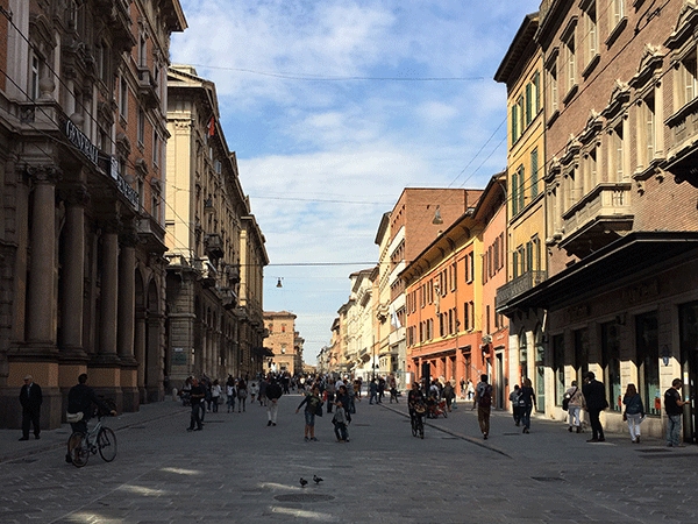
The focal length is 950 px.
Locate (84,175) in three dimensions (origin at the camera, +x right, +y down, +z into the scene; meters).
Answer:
(-8.90, -2.91, 32.06)

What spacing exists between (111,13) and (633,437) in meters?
25.7

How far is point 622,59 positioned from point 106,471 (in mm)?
18255

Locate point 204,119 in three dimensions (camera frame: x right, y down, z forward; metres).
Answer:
(-10.14, -9.98, 66.75)

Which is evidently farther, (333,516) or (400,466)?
(400,466)

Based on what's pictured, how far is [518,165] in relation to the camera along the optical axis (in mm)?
41281

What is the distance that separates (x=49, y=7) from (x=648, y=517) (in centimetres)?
2663

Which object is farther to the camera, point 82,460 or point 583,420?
point 583,420

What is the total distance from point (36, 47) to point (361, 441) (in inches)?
635

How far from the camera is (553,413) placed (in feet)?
115

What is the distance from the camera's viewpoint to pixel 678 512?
11586mm

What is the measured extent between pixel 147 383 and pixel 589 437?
101ft

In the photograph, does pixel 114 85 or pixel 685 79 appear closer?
pixel 685 79

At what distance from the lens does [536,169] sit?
37.3 meters

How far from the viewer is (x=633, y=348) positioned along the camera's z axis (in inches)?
1015

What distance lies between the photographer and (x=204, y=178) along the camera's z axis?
6762cm

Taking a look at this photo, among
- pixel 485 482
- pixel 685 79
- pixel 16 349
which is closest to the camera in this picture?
pixel 485 482

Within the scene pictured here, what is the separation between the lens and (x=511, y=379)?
42312 mm

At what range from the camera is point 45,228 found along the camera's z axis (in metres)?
28.7

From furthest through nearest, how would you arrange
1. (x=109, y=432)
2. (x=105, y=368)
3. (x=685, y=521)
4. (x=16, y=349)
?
1. (x=105, y=368)
2. (x=16, y=349)
3. (x=109, y=432)
4. (x=685, y=521)

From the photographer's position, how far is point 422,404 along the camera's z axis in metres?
26.0

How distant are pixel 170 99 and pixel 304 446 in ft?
141

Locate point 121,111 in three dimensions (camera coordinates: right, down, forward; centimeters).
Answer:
(-1011, -670, 4238)
